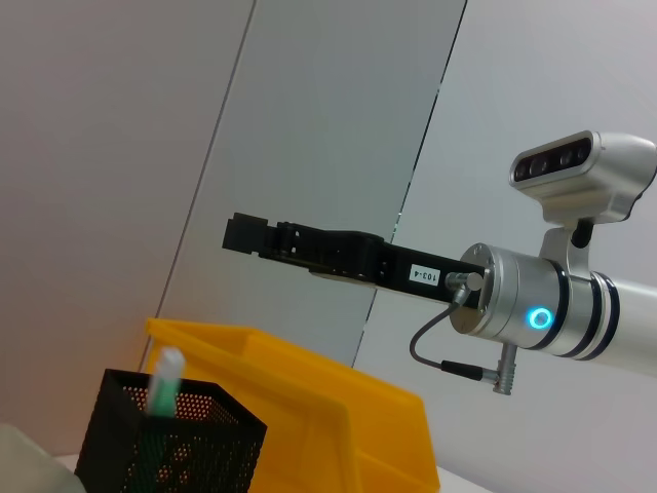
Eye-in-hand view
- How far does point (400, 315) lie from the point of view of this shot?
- Depth: 0.854 metres.
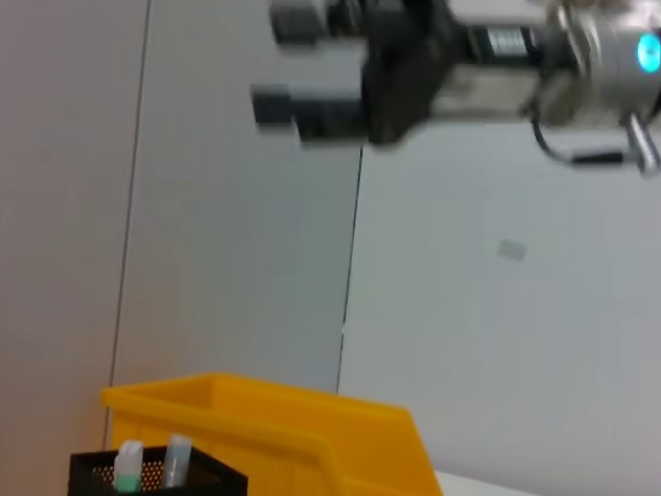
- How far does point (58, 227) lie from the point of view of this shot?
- Depth: 0.516 metres.
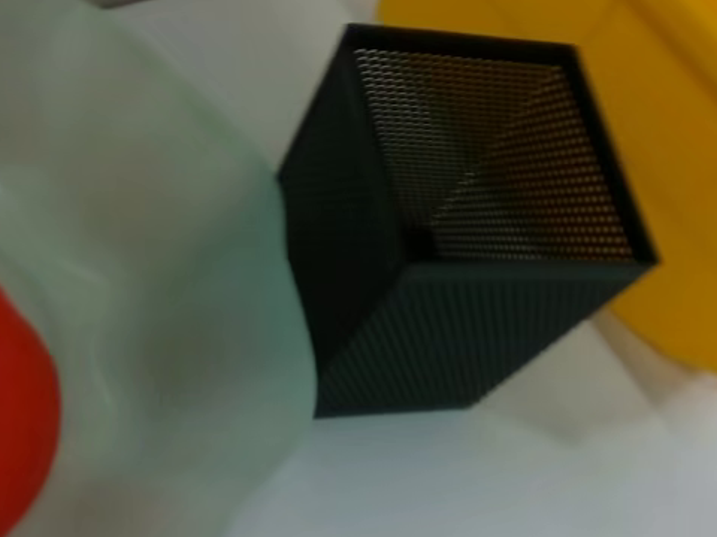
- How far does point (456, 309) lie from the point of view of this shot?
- Depth: 0.232 metres.
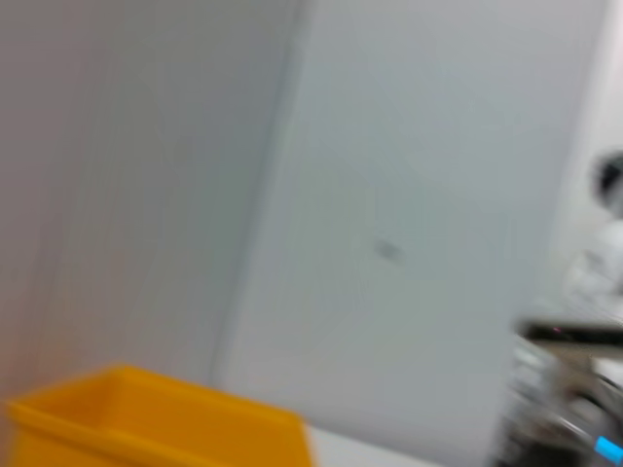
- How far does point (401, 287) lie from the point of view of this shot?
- Depth: 0.797 metres.
